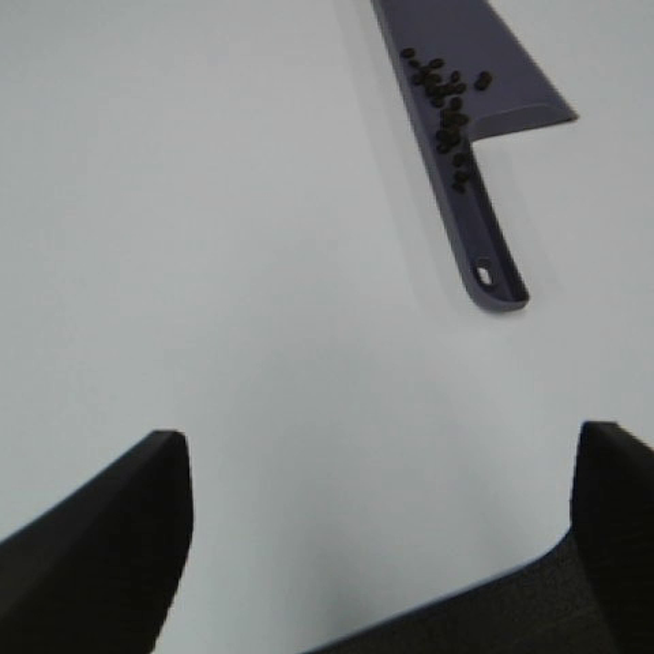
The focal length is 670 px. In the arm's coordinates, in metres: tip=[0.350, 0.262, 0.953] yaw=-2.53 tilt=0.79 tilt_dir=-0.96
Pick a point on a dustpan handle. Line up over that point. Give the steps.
Dustpan handle: at (491, 251)
Spot straight below the gripper: (364, 557)
Gap right in the picture ≈ 0.072 m
Gap up in the picture ≈ 0.171 m
Picture right, in the arm's axes = (cos(yaw), sin(yaw)) = (cos(-2.53), sin(-2.53)) = (-0.819, -0.574)
Picture up, in the arm's axes = (-sin(yaw), cos(yaw)) = (0.574, -0.819)
Move = gap right × picture right + gap up × picture up = 0.072 × (-0.819, -0.574) + 0.171 × (0.574, -0.819) = (0.039, -0.181) m
Target = tip + move = (0.350, 0.262) + (0.039, -0.181) = (0.389, 0.081) m
Length of the move = √(0.039² + (-0.181)²) = 0.185 m
Lined up already (within 0.02 m)? 0.185 ≥ 0.02, so no
